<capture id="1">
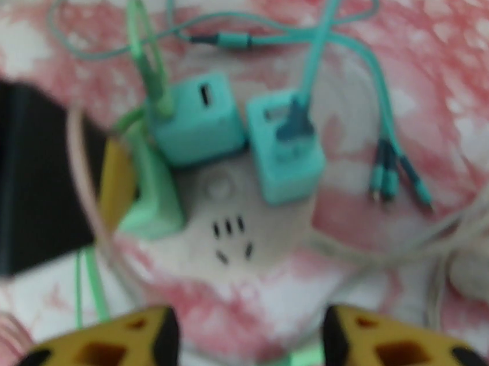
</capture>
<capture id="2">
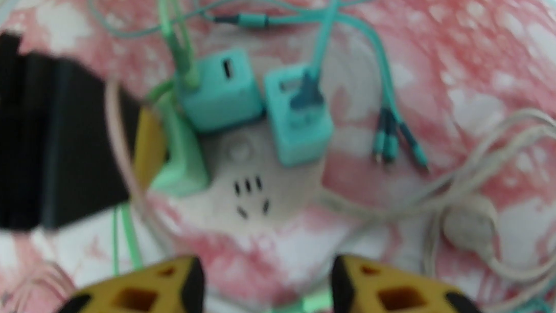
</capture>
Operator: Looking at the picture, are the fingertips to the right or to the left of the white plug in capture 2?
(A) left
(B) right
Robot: (A) left
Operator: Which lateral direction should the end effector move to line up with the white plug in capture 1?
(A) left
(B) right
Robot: (B) right
